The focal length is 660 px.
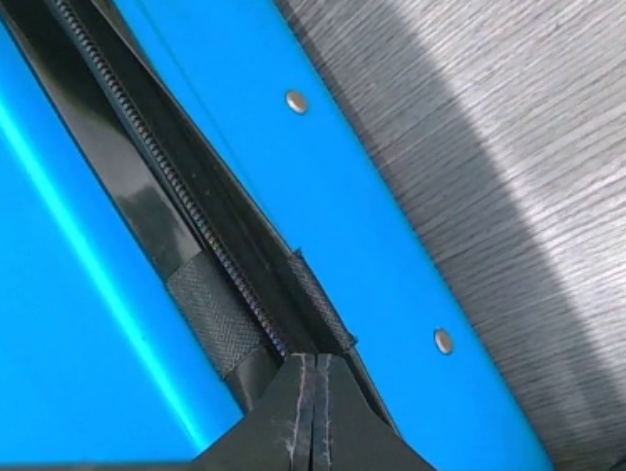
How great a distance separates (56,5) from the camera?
0.550 ft

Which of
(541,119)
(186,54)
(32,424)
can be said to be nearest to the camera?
(32,424)

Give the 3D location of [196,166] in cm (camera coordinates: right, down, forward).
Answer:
(-2.9, -1.7, 16.6)

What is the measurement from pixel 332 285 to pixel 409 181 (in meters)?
0.084

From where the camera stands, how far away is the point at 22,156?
0.530 feet

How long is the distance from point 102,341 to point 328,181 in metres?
0.097

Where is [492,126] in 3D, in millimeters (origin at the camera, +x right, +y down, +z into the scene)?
(65, -39, 239)

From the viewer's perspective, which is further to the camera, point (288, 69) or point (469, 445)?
point (288, 69)

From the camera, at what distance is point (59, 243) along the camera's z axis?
0.158 m

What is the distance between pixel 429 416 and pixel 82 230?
4.52 inches

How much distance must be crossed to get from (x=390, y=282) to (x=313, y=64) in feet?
0.344

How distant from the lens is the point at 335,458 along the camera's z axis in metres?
0.083

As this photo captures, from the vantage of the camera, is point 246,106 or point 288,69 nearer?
point 246,106

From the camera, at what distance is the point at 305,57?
255mm

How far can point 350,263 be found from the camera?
209 mm

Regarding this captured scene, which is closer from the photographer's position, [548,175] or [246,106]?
[246,106]

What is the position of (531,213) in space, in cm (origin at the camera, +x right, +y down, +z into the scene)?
(8.0, -0.8, 23.9)

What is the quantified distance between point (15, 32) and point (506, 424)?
0.197 metres

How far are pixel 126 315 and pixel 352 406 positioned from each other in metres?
0.073

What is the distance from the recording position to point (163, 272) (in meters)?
0.163

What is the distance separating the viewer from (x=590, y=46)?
21.3 centimetres

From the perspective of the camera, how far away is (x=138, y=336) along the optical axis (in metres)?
0.155

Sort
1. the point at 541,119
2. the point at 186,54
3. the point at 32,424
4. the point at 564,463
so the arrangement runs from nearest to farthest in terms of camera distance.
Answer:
the point at 32,424 → the point at 186,54 → the point at 541,119 → the point at 564,463
